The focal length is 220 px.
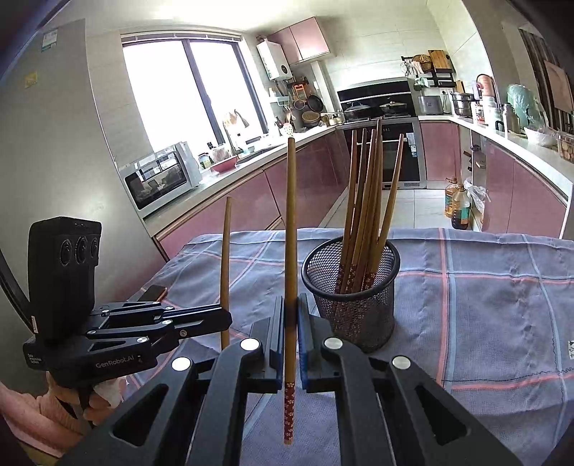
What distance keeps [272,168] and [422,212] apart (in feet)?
4.42

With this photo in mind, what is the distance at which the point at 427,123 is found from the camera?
1.55 meters

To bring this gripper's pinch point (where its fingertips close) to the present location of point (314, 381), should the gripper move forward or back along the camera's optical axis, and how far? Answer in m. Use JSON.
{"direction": "back", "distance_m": 0.063}

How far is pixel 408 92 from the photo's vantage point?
5.646ft

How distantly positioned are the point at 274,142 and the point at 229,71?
3.220 ft

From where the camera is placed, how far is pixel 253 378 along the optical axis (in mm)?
66

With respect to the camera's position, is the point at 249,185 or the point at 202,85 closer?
the point at 249,185

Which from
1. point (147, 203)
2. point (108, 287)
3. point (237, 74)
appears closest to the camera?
point (108, 287)

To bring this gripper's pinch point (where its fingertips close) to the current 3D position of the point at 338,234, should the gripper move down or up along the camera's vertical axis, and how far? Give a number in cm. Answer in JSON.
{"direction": "up", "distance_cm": 6.1}

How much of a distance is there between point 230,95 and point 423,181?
2172 mm

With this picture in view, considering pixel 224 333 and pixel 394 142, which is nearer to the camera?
pixel 224 333

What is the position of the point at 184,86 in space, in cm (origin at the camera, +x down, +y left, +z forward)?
(-133.8, 86.1, 130.7)

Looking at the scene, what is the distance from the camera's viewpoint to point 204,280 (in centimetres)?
41.4

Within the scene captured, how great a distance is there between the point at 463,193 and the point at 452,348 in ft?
5.24

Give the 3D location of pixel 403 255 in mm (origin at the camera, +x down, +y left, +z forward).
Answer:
(11, -169, 291)

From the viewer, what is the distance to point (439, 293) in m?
0.22

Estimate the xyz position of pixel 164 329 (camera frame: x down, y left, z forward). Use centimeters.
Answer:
(5.3, 8.0, 11.9)

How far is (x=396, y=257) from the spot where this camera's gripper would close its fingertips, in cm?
10.5

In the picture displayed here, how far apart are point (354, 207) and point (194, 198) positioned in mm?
777

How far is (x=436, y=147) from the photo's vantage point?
5.408 feet

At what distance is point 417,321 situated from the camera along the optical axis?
0.20m

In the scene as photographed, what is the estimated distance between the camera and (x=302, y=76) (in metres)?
2.23

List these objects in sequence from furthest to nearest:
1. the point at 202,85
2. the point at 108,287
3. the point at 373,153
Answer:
the point at 202,85 > the point at 108,287 > the point at 373,153

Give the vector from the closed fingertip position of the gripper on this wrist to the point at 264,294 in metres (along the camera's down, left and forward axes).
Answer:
(0.035, 0.037, 0.201)

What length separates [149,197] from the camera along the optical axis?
825mm

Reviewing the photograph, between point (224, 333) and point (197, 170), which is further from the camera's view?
point (197, 170)

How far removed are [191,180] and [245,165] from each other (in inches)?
12.18
